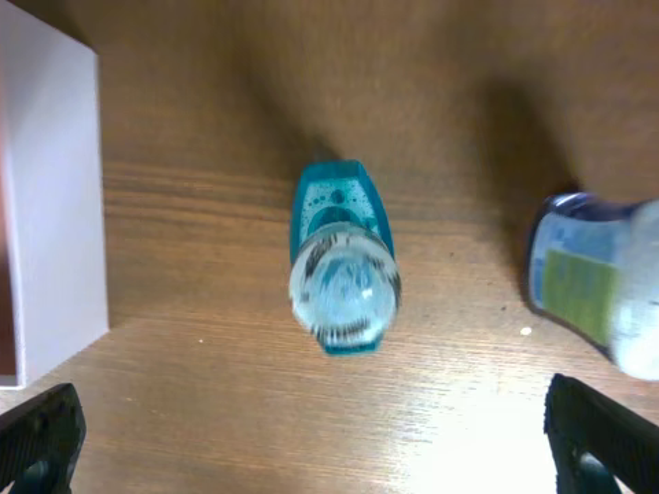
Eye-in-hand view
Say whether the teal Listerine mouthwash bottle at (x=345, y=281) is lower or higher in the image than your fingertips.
Higher
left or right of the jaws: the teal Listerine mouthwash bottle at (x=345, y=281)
Right
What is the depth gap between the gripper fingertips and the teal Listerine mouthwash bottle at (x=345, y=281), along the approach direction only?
Approximately 3.3cm
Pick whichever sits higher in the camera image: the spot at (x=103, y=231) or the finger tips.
The spot at (x=103, y=231)
